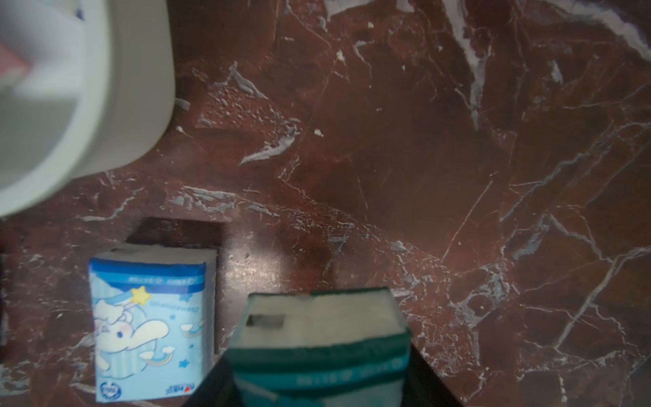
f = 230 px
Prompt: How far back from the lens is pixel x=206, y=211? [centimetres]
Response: 13.3 centimetres

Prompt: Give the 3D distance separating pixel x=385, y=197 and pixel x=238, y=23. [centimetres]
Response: 12.1 centimetres

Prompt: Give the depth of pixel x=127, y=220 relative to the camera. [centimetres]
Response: 12.9 centimetres

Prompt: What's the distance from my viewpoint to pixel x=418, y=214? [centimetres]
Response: 15.0 centimetres

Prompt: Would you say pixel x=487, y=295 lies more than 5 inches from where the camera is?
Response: yes

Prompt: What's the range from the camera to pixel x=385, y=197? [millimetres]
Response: 145 millimetres

